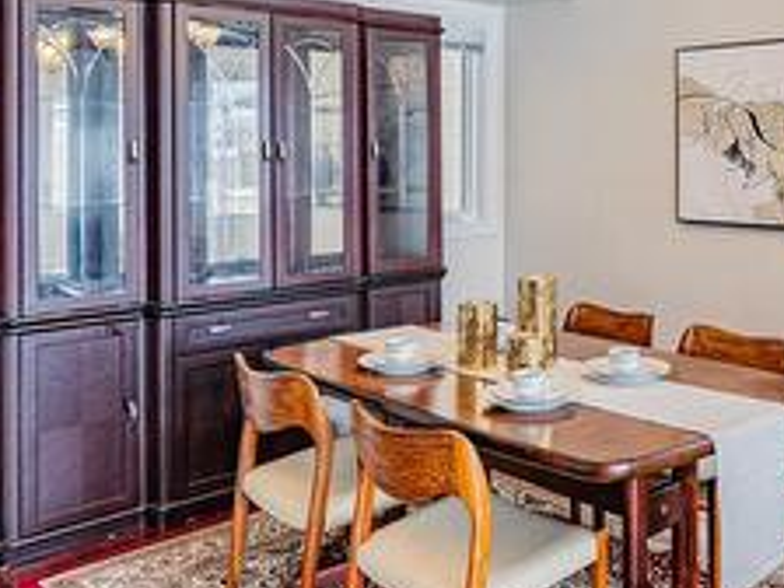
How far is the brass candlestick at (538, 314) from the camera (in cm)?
307.2
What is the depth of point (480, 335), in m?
3.047
